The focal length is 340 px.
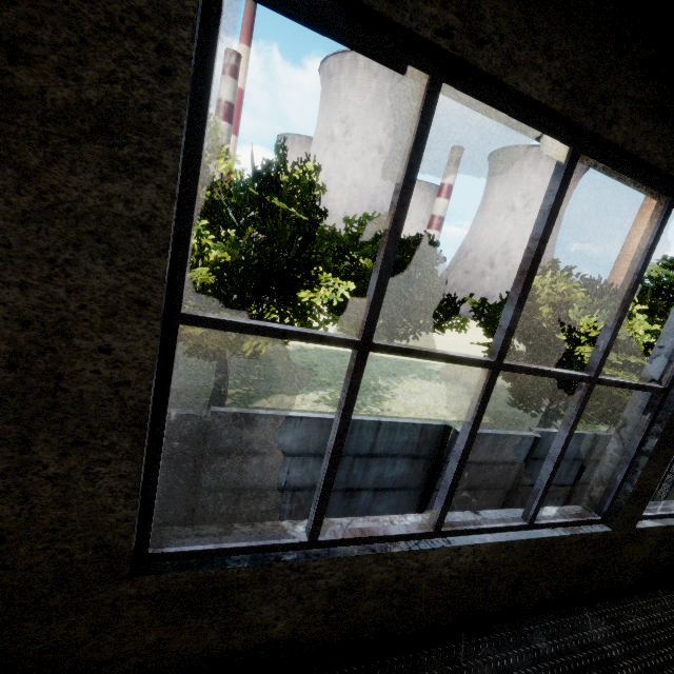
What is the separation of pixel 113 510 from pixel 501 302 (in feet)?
48.5

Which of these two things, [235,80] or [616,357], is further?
[235,80]

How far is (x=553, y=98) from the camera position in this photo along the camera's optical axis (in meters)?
1.61

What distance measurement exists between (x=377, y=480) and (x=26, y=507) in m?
7.83

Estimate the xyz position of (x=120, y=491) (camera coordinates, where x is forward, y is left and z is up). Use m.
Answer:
(1.51, 0.97, -0.69)

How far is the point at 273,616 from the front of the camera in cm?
203

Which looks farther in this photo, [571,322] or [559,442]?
[571,322]

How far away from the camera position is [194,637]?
1.89 meters

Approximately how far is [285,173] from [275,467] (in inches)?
353

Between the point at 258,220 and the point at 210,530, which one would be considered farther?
the point at 258,220

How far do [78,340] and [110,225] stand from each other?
0.45 metres

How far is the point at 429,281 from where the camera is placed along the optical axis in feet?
68.0

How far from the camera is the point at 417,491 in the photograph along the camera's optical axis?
8.88 meters

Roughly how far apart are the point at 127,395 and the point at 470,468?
9.37m

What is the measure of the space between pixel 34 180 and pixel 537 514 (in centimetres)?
361

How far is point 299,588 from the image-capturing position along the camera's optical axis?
6.65 feet

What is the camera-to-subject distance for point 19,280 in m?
1.18

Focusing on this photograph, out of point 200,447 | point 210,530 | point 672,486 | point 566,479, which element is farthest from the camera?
point 672,486

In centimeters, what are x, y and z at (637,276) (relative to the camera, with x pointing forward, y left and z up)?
(225, -200, 40)

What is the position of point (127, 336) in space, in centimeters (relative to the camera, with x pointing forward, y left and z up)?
(134, 83, 0)

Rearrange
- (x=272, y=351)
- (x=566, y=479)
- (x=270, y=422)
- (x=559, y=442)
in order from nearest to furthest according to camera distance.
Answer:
(x=559, y=442)
(x=270, y=422)
(x=566, y=479)
(x=272, y=351)

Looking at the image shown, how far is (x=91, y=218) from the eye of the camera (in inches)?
46.9

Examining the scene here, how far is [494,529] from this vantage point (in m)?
2.57
